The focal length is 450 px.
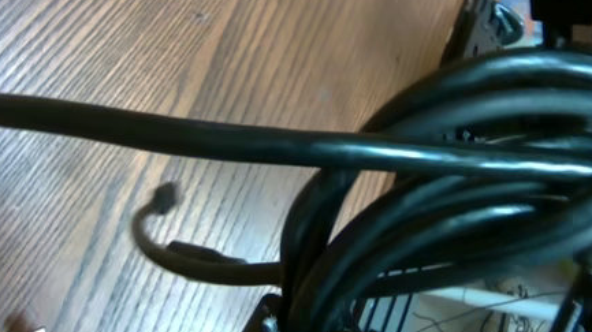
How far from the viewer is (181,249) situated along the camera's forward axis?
0.264 meters

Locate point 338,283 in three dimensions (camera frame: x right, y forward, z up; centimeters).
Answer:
(0.8, 8.0, -2.1)

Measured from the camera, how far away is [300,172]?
0.324 m

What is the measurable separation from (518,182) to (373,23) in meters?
0.331

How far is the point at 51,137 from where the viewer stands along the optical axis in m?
0.222

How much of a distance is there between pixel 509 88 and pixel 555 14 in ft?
0.310

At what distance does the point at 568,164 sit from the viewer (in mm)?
72

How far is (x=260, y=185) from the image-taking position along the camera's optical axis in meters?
0.302

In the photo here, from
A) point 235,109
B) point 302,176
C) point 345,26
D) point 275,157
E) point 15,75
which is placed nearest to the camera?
point 275,157

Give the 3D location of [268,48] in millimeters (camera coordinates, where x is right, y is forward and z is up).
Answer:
(-19, 307, 81)

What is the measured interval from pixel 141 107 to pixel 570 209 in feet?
0.741

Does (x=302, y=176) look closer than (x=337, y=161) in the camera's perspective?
No

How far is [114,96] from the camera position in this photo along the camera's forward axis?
241 millimetres

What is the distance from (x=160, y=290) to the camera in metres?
0.258

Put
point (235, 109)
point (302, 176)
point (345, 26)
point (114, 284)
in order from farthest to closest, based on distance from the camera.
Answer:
point (345, 26) → point (302, 176) → point (235, 109) → point (114, 284)

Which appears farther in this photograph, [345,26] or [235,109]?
[345,26]

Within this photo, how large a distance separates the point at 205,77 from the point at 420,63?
0.230 meters

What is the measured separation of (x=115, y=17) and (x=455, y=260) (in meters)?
0.227

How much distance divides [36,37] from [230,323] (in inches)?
7.71

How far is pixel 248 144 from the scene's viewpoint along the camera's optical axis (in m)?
0.065

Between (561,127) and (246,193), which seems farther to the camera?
(246,193)

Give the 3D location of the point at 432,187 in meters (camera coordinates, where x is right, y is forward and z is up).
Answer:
(0.023, 0.075, -0.004)

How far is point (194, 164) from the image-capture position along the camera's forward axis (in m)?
0.272
